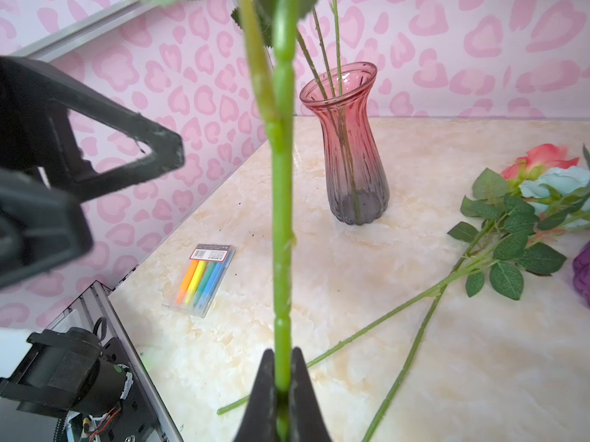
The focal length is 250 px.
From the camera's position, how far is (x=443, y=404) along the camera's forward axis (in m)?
0.261

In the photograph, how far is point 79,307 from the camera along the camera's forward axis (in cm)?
54.2

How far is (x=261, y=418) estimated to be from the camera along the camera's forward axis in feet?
0.205

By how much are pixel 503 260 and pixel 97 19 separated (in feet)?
2.463

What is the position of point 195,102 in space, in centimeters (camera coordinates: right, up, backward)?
(-27.3, 30.5, -66.6)

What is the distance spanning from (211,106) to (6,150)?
66.4 centimetres

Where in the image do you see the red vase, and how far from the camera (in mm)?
(349, 153), 362 mm

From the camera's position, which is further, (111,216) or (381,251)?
(111,216)

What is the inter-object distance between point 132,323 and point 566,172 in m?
0.695

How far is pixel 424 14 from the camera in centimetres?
49.0

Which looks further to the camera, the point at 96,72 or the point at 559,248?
the point at 96,72

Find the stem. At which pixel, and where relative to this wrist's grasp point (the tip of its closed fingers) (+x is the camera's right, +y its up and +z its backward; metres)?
[282,229], offset (0.004, 0.049, 0.038)

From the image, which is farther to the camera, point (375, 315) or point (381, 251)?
point (381, 251)

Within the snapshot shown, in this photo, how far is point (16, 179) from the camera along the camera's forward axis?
0.054 metres

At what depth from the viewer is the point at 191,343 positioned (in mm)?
394

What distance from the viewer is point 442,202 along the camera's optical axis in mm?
418

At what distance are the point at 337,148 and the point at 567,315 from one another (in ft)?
1.008

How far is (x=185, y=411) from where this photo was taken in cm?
32.9

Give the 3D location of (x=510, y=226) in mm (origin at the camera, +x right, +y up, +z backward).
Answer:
(262, -6, -319)
